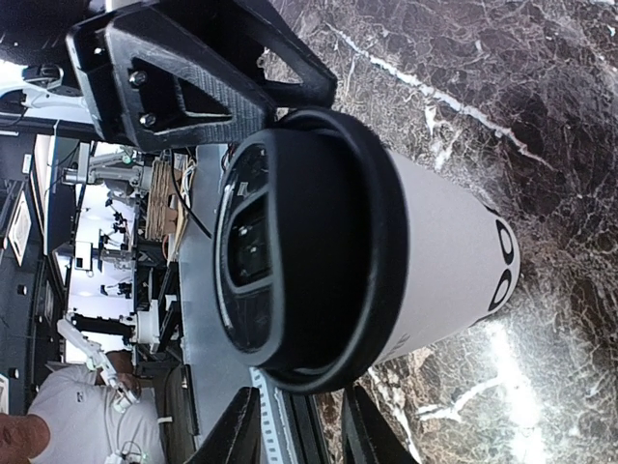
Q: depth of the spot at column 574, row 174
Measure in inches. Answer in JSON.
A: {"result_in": 4.4}
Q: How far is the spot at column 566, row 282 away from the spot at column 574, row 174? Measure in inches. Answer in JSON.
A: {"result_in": 1.9}
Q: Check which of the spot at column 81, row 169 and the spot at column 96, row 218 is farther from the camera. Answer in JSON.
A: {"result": "spot at column 96, row 218"}
